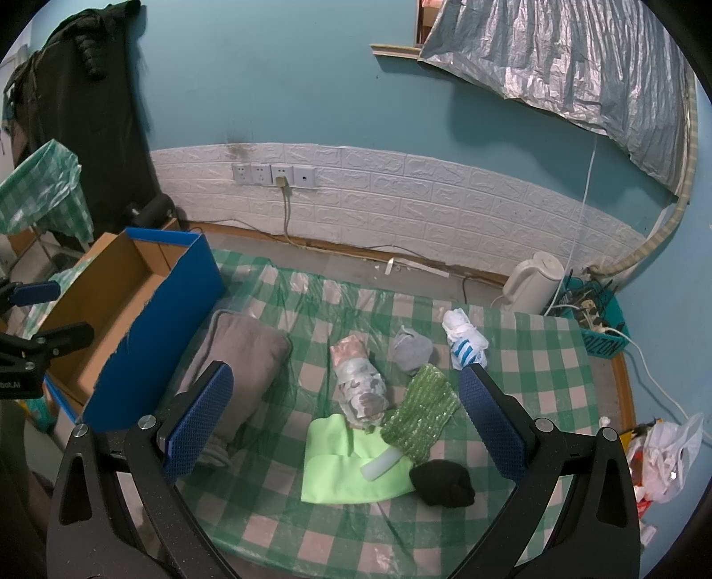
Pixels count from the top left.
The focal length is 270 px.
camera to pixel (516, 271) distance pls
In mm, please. approx. 695 millimeters
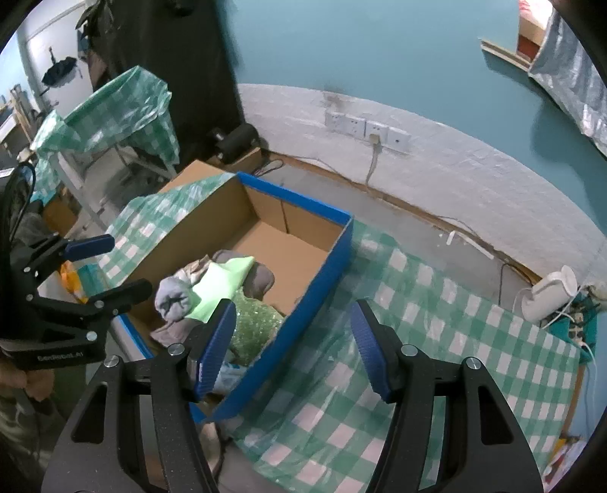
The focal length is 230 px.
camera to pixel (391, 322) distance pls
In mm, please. approx. 309 millimeters
